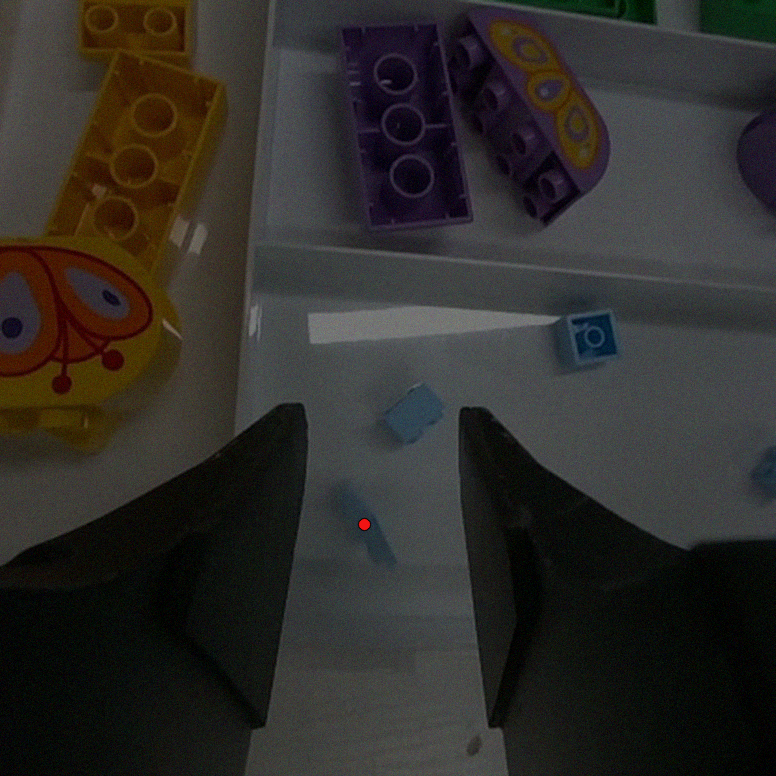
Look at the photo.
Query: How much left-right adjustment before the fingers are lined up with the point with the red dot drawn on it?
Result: That's 10 millimeters to the left.
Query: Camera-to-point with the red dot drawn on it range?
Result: About 216 millimeters.
